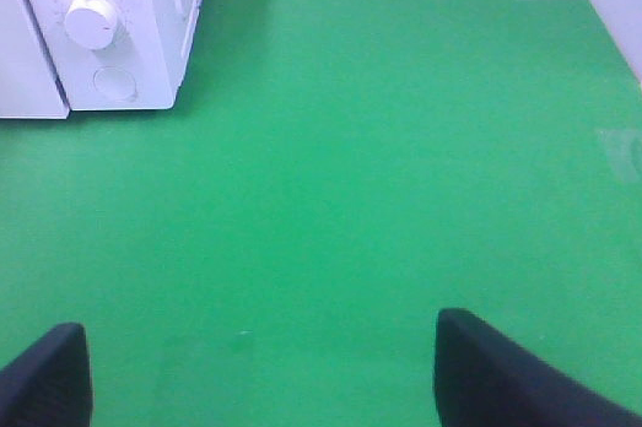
1. From the wrist camera's view, if the gripper slides left, is it moving toward or away from the round knob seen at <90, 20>?
1) away from 2) toward
2
2. If the arm jogs its gripper a bit to the left in the camera image, does that move it toward or away from the round knob?
1) toward 2) away from
1
3. On a centred gripper, which side is a bumper pad against the microwave seen at <47, 22> least needed, right or left?
1) right 2) left
1
